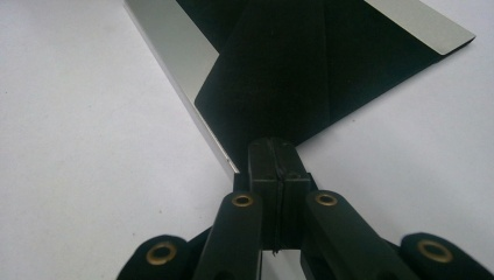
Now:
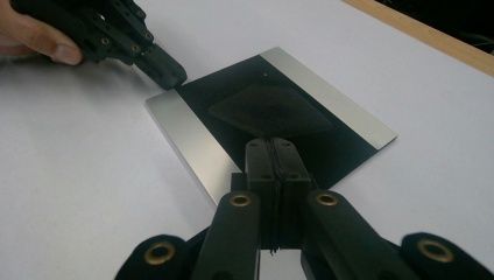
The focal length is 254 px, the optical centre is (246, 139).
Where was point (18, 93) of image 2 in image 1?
out of view
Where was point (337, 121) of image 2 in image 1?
[382, 19]
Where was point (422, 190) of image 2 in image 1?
out of view
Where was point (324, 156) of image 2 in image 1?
[358, 64]
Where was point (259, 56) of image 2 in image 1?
out of view
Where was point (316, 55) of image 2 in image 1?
out of view
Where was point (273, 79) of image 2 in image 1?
out of view
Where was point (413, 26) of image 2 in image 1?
out of view
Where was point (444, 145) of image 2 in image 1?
out of view
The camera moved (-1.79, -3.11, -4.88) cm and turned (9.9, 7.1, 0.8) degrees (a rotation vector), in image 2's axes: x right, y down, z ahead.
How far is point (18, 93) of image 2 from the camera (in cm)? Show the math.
Match in image 1: out of view, so can't triangulate
Estimated depth ≈ 23.1 cm
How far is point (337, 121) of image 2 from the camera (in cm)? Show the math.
Match in image 1: (382, 19)
Lens distortion: small
Corrected for the turn = (382, 19) rotated by (-9.9, -7.1, -0.8) degrees = (336, 72)
Shift in y = 72 − 121 = -49 px
Pixels from centre = 72 − 139 = -67 px
Depth = (focal length × move down − pixels from centre × move ahead) / shift = (254 × (-3.11) − (-67) × (-4.88)) / (-49) = (-789.94 − 326.96) / (-49) = -1116.9 / (-49) = 22.8 cm
